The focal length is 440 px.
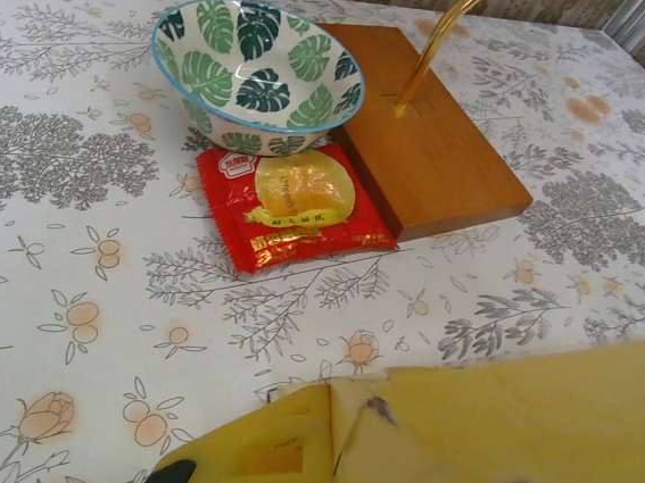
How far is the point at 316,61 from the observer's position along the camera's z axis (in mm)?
297

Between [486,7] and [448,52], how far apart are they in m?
0.157

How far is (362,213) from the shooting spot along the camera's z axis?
10.37 inches

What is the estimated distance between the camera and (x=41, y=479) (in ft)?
0.528

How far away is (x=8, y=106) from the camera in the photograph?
254 mm

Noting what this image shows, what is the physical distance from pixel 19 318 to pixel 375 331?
0.166m

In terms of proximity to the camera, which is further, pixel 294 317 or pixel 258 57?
pixel 258 57

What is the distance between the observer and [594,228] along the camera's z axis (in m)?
0.348

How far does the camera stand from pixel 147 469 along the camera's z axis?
0.563 feet

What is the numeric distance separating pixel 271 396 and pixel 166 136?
0.170m

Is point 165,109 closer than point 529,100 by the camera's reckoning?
Yes

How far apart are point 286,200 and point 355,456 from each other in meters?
0.197

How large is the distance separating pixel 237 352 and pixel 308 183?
0.348 feet

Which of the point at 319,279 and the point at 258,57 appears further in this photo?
the point at 258,57

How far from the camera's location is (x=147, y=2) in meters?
0.351

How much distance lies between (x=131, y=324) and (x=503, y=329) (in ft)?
0.674

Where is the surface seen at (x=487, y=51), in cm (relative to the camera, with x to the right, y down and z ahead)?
(17.9, -20.6, 47.8)

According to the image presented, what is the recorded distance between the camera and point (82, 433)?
172 mm

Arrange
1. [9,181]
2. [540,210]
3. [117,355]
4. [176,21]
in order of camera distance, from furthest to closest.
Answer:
[540,210]
[176,21]
[9,181]
[117,355]

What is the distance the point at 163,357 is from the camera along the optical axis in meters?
0.198

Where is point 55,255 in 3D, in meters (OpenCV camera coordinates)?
(-0.128, 0.007, 0.211)

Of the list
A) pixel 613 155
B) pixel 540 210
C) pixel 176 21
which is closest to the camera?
pixel 176 21

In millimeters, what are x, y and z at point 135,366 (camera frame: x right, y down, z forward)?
(-81, 55, 192)
